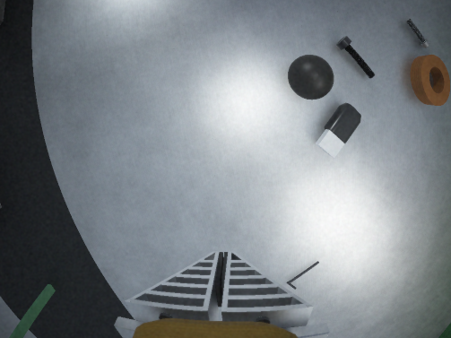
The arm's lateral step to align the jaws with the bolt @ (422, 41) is 224 mm right.
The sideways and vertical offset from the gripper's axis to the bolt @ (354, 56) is 118 mm right and 143 mm up.
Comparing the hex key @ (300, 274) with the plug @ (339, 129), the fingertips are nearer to the plug.
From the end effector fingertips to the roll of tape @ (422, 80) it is 265 mm.
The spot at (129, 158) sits 151 mm from the gripper's fingertips.
